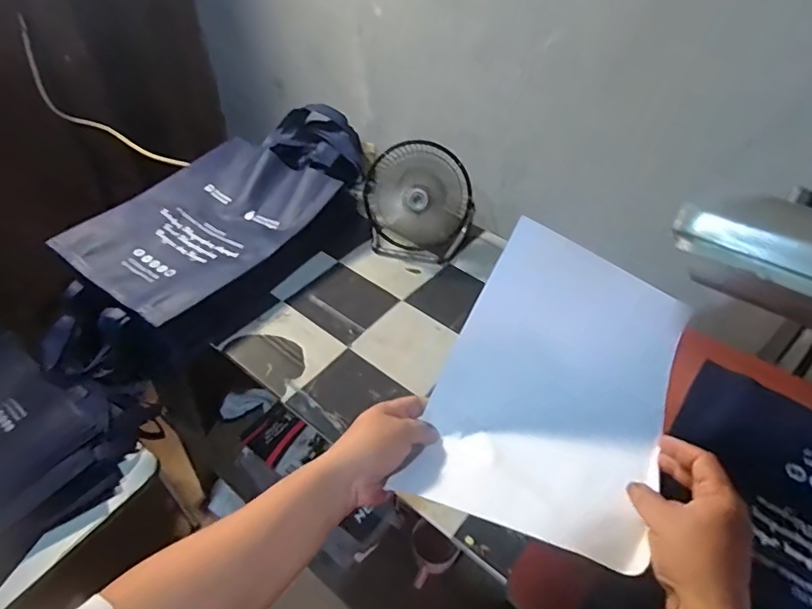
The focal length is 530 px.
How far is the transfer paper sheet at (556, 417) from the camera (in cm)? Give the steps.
Edge pixels: (634, 275), (512, 530)
Physical span ≈ 24.4 cm
Span in pixels = √((634 - 512)² + (530 - 275)²) = 283 px
Depth = focal length · physical span / span in pixels = 530 · 24.4 / 283 = 45.7 cm
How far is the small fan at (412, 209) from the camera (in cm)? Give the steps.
Edge pixels: (418, 140), (418, 261)
Physical span ≈ 20.3 cm
Span in pixels = 261 - 140 = 121 px
Depth = focal length · physical span / span in pixels = 530 · 20.3 / 121 = 88.9 cm
